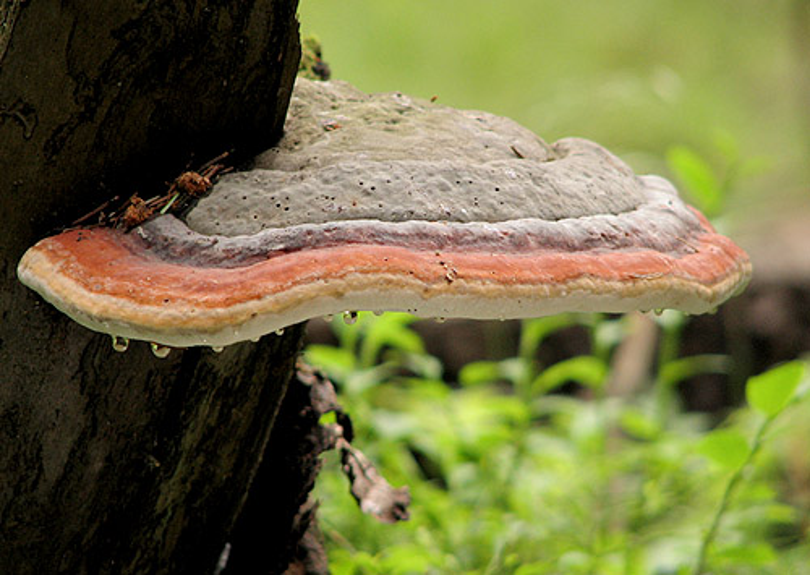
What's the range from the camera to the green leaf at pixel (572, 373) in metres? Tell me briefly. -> Measured from the camera, the green leaf at pixel (572, 373) is 0.363 m away.
